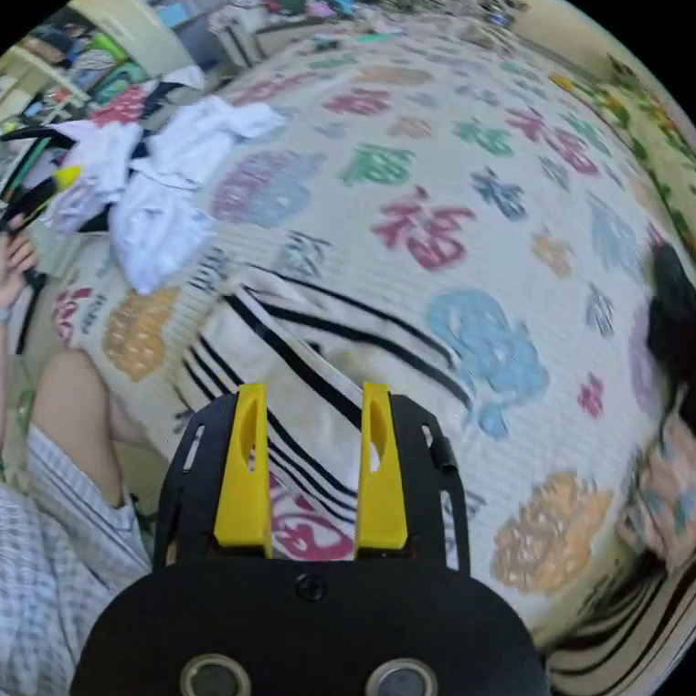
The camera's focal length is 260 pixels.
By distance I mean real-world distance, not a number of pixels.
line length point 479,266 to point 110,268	25 inches
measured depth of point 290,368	10 inches
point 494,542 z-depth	8 inches
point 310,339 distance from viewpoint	10 inches
